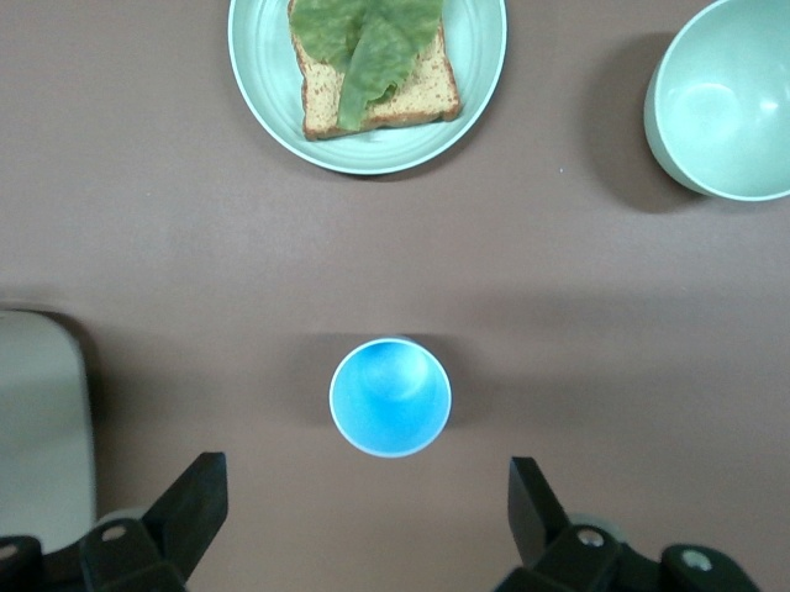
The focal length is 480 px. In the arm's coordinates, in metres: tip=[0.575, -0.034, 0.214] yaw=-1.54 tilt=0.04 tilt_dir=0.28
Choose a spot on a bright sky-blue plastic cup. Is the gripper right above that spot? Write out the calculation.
Bright sky-blue plastic cup: pixel (390, 400)
Spot straight below the gripper: (389, 367)
Gap right in the image ~ 0.000 m
Gap up in the image ~ -0.027 m
Image right, in the arm's axes = (cos(yaw), sin(yaw)) = (cos(-1.54), sin(-1.54)) = (0.031, -1.000)
Image up, in the arm's axes = (-sin(yaw), cos(yaw)) = (1.000, 0.031)
Move = gap right * image right + gap up * image up = 0.000 * (0.031, -1.000) + (-0.027) * (1.000, 0.031) = (-0.027, -0.001) m
New position = tip + move = (0.575, -0.034) + (-0.027, -0.001) = (0.548, -0.035) m
Distance to move = sqrt((-0.027)**2 + (-0.001)**2) = 0.027 m
Lined up (within 0.02 m)? 0.027 >= 0.02, so no
